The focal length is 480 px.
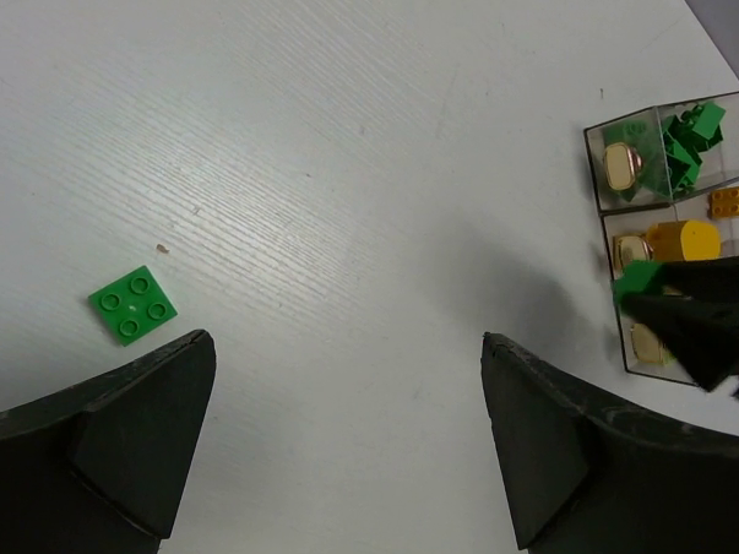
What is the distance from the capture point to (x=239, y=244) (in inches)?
11.49

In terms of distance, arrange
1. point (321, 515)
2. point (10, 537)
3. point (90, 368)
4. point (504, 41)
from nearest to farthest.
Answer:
point (10, 537)
point (90, 368)
point (321, 515)
point (504, 41)

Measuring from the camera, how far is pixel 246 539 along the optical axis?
29.2cm

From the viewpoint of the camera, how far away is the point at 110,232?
259mm

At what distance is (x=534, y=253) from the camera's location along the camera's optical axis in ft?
1.340

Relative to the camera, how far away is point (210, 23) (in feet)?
0.935

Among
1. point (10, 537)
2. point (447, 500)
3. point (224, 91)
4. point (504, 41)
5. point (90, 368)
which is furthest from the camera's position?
point (504, 41)

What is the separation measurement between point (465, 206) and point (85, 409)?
32.5 centimetres

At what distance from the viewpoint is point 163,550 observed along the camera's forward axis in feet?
0.884

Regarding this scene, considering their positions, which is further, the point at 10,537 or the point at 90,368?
the point at 90,368

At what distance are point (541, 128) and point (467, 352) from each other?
0.202 metres

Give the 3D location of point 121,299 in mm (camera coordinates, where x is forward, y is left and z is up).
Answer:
(245, 127, -12)

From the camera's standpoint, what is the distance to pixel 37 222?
243mm

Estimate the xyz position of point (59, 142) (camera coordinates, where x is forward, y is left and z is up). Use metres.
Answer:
(0.248, 0.162, 0.070)

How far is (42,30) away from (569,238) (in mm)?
401

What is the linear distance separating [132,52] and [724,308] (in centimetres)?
36.2

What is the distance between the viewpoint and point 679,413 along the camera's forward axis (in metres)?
0.509

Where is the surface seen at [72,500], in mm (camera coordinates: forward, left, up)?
(77, 49, -37)

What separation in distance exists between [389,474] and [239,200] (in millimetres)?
215

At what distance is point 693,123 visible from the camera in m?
0.452

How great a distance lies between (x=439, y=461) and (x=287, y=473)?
0.120 m

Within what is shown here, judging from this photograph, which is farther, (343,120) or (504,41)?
(504,41)

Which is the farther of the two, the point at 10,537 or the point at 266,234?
the point at 266,234
